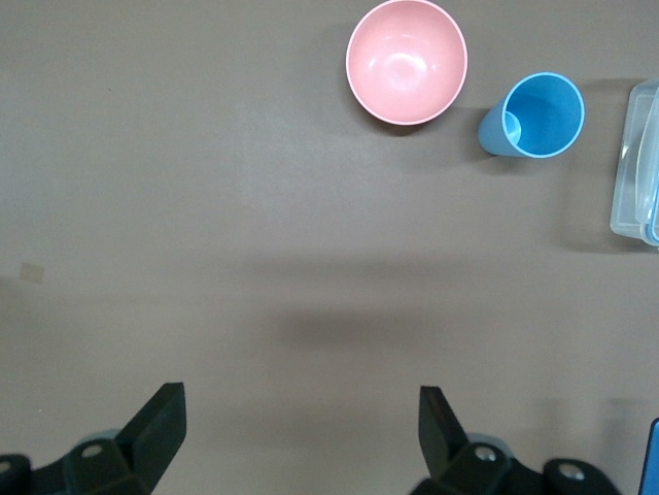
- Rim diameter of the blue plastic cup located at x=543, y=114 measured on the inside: 7.6 cm
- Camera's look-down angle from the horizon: 82°
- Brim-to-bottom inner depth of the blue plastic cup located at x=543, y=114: 10.1 cm
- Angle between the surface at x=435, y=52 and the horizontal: 43°
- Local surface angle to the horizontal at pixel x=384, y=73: 10°
